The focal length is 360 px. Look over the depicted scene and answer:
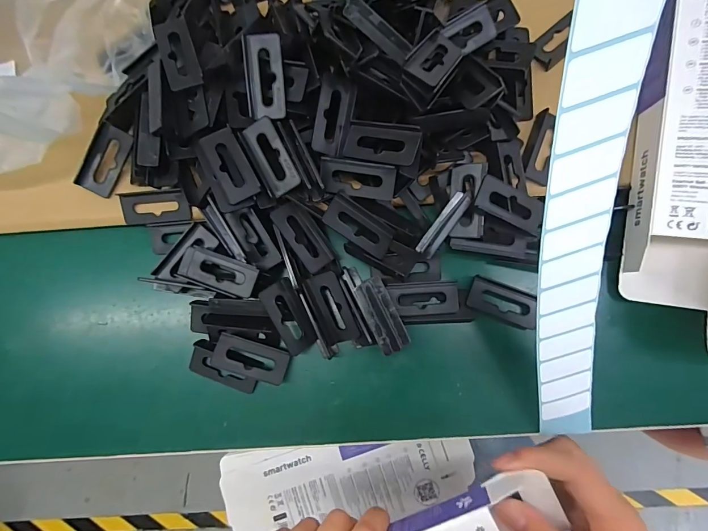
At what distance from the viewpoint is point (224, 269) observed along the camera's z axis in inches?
9.38

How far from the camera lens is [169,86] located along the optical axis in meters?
0.219

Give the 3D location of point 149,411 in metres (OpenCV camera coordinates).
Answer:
(-0.142, 0.101, 0.250)

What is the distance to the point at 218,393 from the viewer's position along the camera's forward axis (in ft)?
0.813

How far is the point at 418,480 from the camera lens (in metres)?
0.351

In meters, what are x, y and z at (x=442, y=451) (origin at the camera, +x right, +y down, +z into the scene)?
(0.088, 0.184, 0.355)

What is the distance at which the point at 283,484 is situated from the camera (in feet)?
1.155

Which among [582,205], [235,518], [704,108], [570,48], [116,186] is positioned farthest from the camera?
[235,518]

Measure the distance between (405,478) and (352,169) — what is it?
0.301 m

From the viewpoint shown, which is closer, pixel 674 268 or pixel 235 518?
pixel 674 268

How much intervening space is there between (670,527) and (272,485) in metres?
1.096

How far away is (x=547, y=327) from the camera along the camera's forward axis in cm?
18.7

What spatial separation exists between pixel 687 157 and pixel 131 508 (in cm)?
129.7

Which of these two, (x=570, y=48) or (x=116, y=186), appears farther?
(x=116, y=186)

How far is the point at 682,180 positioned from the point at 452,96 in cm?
14.2

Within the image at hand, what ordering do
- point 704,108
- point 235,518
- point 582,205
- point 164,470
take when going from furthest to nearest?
point 164,470
point 235,518
point 704,108
point 582,205

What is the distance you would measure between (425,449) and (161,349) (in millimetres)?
259

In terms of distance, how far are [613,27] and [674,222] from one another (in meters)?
0.154

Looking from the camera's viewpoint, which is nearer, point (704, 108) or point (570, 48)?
point (570, 48)

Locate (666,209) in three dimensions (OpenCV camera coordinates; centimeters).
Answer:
(18.3, -3.3, 21.1)

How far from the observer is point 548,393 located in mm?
212

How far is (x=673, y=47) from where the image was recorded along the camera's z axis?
0.715 ft

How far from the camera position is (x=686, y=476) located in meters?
0.882
